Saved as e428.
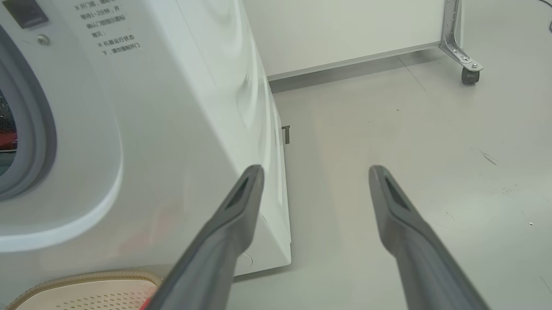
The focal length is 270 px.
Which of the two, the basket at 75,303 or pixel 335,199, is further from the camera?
Pixel 335,199.

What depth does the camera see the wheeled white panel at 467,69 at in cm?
70.2 centimeters.

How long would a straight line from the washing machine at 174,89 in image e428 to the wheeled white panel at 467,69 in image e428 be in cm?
79.7 centimeters.

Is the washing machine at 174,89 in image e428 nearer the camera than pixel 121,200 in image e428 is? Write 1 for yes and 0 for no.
1

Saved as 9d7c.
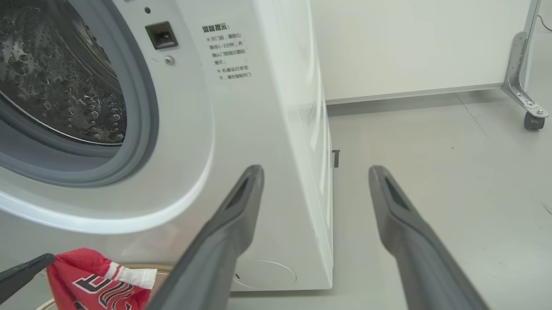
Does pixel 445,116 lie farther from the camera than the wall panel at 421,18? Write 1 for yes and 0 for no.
1

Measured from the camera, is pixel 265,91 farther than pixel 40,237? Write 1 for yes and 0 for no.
0

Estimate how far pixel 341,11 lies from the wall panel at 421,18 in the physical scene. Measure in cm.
21.3 centimeters.

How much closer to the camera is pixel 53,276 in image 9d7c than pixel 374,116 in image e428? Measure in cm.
42.0 centimeters.

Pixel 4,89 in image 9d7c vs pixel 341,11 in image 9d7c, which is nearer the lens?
Pixel 4,89 in image 9d7c.

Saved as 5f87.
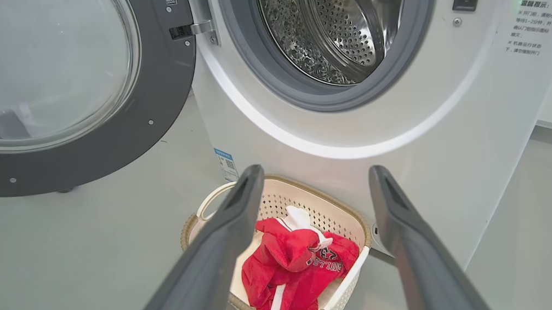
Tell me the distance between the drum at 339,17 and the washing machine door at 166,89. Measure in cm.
47.5 centimeters.

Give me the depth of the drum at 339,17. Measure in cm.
68.8 centimeters.

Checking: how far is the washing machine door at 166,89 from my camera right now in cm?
46.1 centimeters.

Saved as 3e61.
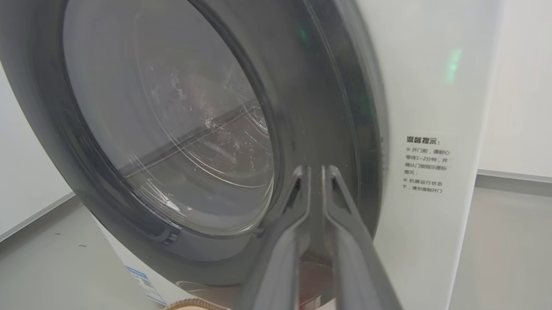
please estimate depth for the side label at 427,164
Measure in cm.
17.9 centimeters.

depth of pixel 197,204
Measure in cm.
35.6 centimeters.

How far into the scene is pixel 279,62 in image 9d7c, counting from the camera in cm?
23.8 centimeters.

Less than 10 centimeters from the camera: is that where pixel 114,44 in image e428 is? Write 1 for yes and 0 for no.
0

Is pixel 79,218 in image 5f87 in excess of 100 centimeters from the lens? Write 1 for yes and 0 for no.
0

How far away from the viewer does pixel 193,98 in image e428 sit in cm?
23.6 centimeters.

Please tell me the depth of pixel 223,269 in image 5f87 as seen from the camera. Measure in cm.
7.0 centimeters.

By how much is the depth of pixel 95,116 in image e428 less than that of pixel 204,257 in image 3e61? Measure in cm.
6.1 centimeters.

